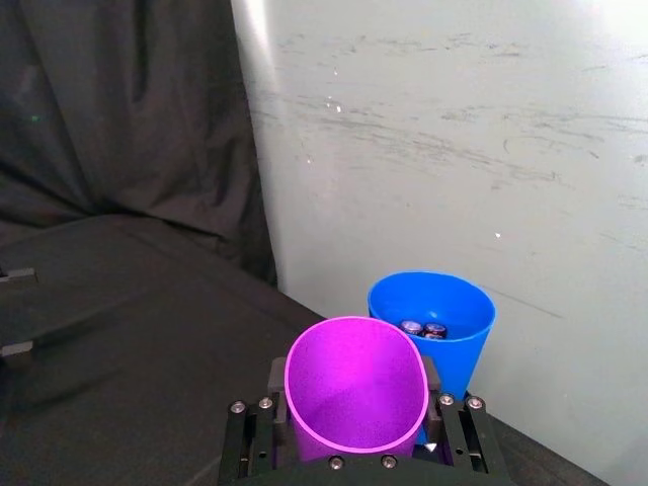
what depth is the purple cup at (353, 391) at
It's about 17.2 centimetres away.
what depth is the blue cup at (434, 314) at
It's about 23.6 centimetres away.
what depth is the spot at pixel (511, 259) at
It's about 56.6 centimetres away.
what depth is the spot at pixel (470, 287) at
It's about 21.7 centimetres away.
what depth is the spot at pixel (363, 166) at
It's about 71.2 centimetres away.
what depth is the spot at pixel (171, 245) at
It's about 64.5 centimetres away.
